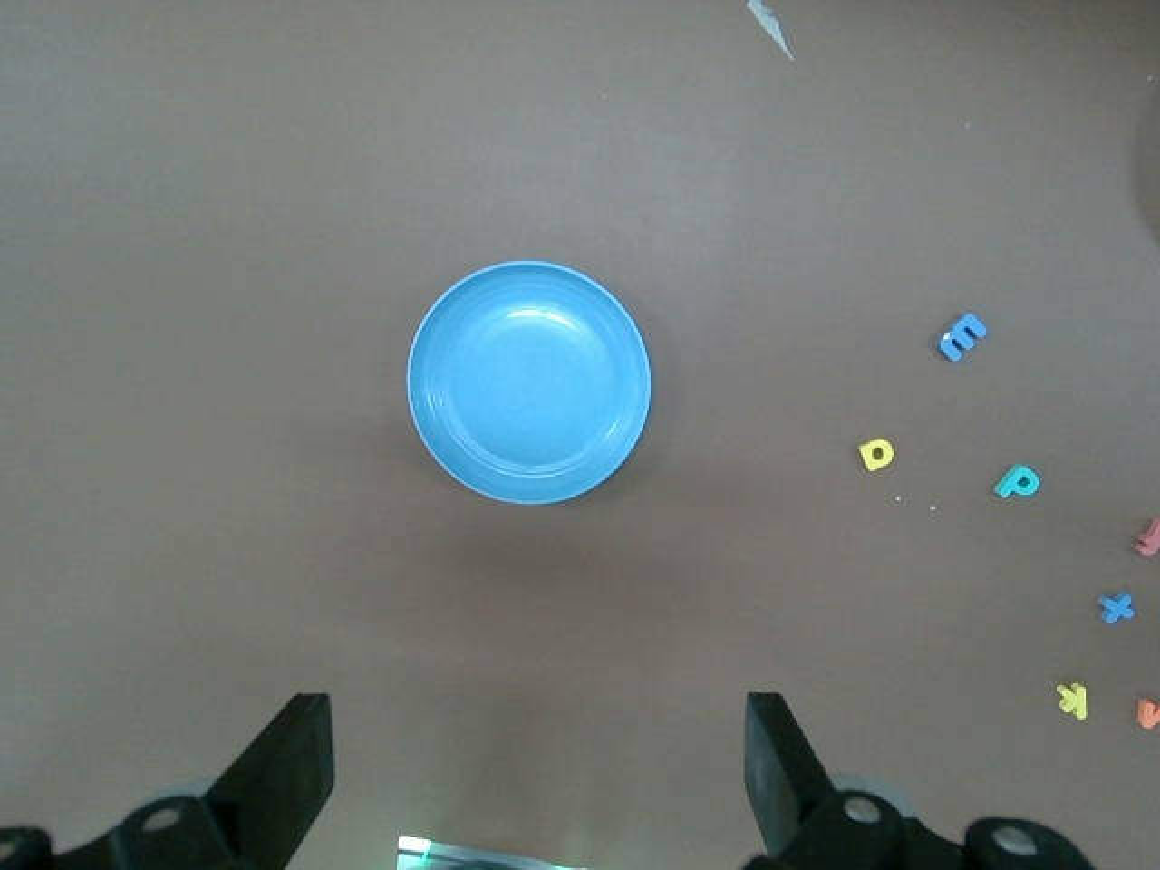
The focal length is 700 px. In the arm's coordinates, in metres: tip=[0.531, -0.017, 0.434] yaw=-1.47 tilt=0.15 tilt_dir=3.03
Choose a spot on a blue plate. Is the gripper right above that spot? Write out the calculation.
Blue plate: pixel (530, 381)
Spot straight below the gripper: (589, 398)
Error right in the picture ≈ -0.049 m
Error up in the picture ≈ 0.015 m
Picture right, in the arm's axes = (cos(yaw), sin(yaw)) = (cos(-1.47), sin(-1.47)) = (0.101, -0.995)
Picture up, in the arm's axes = (-sin(yaw), cos(yaw)) = (0.995, 0.101)
Move = error right · picture right + error up · picture up = -0.049 · (0.101, -0.995) + 0.015 · (0.995, 0.101) = (0.010, 0.050) m
New position = tip + move = (0.531, -0.017) + (0.010, 0.050) = (0.541, 0.033) m
Distance to move = √(0.010² + 0.050²) = 0.051 m
Lined up (within 0.02 m)? 0.051 ≥ 0.02, so no
